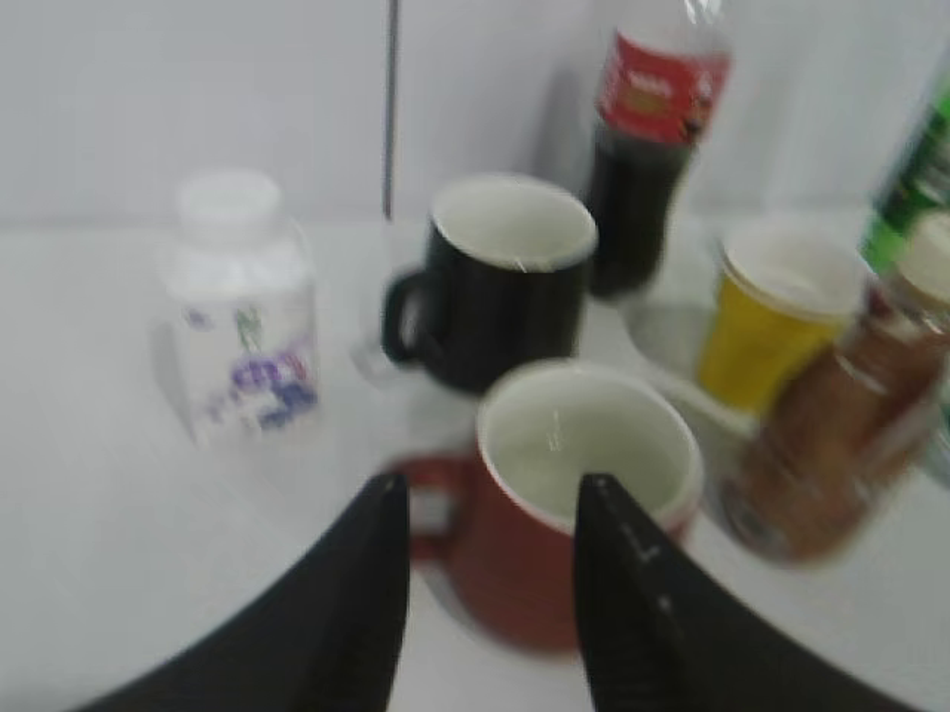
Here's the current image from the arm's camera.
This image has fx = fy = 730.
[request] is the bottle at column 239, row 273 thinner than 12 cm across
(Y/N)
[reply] Y
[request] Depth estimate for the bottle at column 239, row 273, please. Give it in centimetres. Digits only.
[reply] 28.1
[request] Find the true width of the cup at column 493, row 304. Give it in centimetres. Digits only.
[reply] 8.0
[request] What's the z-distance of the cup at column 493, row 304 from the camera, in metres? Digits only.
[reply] 0.338
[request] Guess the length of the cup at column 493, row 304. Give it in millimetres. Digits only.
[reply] 114
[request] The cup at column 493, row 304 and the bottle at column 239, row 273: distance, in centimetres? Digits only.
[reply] 11.5
